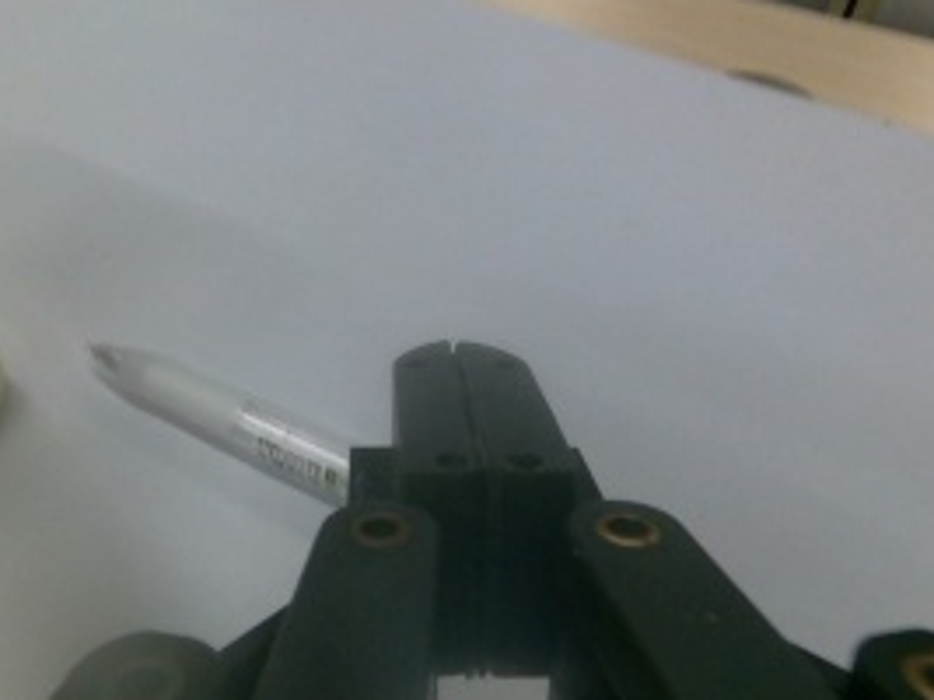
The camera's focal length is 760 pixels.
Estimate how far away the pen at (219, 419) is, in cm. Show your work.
True span ≈ 1.5 cm
Endpoints: (208, 443), (235, 389)
Span in the image = sqrt((235 - 208)^2 + (443 - 389)^2) = 60 px
Depth = focal length * true span / span in the image = 760 * 1.5 / 60 = 19.0 cm
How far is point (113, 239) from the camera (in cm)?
24.3
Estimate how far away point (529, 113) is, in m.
0.273
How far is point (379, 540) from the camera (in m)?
0.068
